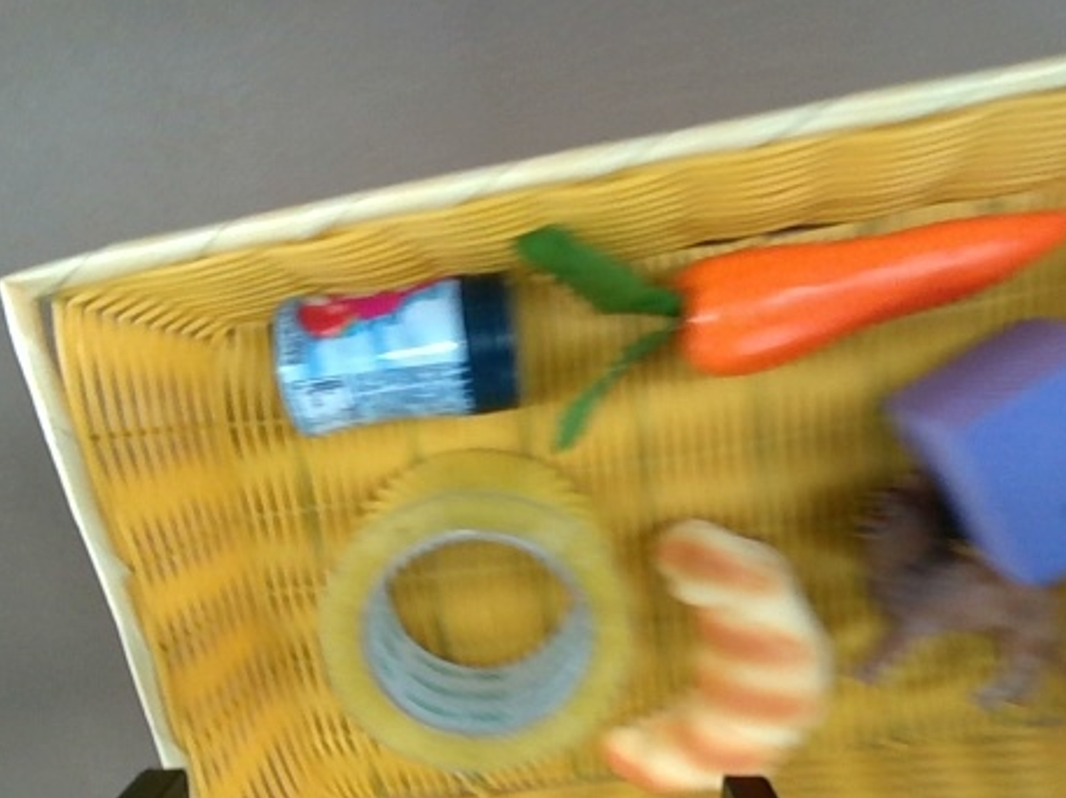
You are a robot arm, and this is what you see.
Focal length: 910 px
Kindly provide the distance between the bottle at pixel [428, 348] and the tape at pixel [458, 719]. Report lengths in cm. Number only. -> 14.3
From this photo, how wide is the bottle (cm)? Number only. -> 4.1
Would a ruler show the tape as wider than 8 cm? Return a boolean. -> true
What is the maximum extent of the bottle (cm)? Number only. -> 7.7
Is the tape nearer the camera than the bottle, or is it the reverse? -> bottle
